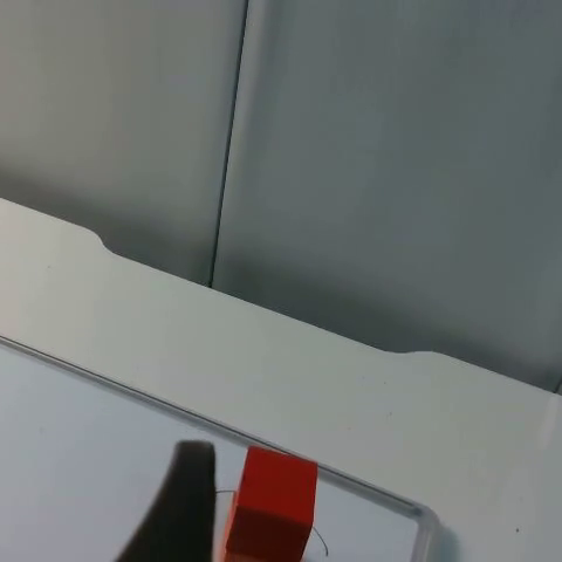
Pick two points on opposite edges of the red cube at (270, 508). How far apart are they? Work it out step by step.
Real size ~ 4.8 cm
Edges: (234, 502), (312, 515)
Size in pixels = sqrt((312 - 234)**2 + (515 - 502)**2) = 79 px
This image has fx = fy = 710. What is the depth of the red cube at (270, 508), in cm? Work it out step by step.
Depth = focal length * real size / size in pixels = 710 * 4.8 / 79 = 43.1 cm
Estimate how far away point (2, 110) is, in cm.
90.2
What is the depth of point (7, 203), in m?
0.91
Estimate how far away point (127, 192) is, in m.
0.87
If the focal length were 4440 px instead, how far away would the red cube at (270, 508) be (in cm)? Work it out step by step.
Depth = focal length * real size / size in pixels = 4440 * 4.8 / 79 = 269.8 cm
